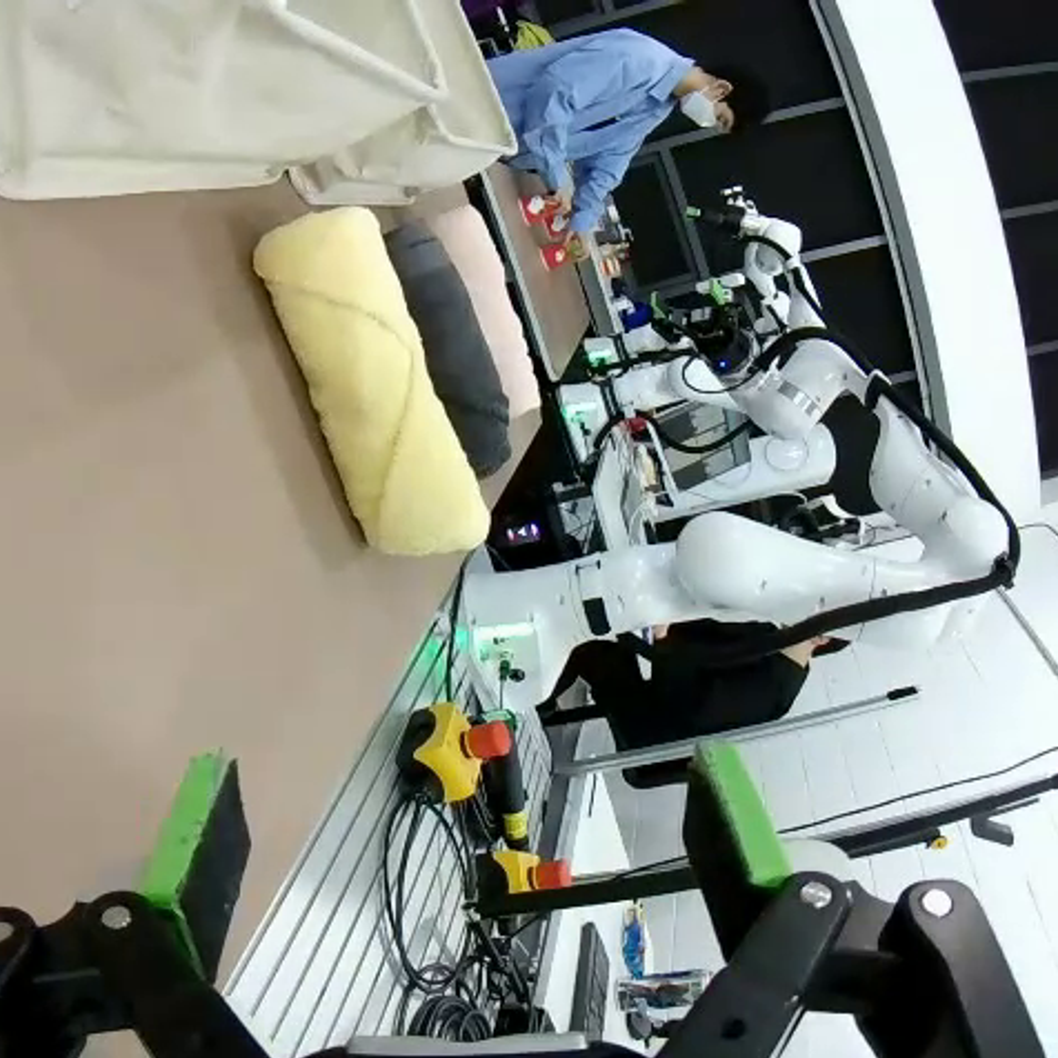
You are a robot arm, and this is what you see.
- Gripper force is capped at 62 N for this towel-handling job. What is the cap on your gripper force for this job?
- My gripper force is capped at 62 N.
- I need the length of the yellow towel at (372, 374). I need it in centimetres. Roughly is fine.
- close to 21 cm
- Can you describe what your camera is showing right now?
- My camera shows a tilted view of a brown tabletop with yellow, dark grey and pale pink rolled towels beside a cream fabric bin, with white robot arms and people in the background.
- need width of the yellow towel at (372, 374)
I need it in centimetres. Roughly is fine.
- Best guess: 7 cm.
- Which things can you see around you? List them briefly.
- I can see three rolled towels, a cream fabric bin, white robot arms, yellow-and-red button boxes, black cables and people.
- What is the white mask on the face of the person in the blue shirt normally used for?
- Covering the nose and mouth
